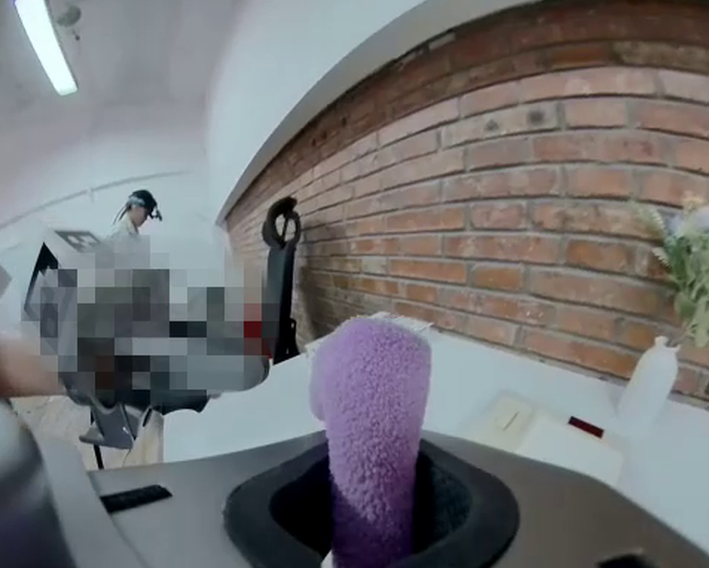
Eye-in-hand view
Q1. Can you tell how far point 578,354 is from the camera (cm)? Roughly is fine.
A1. Depth: 28 cm.

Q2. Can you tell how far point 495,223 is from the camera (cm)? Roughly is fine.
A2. Depth: 38 cm.

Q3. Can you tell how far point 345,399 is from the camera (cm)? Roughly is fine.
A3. Depth: 6 cm.

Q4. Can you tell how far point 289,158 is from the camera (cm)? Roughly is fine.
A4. Depth: 100 cm.

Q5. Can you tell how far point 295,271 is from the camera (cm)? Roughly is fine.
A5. Depth: 116 cm.

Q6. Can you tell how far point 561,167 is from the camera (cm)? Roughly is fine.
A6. Depth: 27 cm.

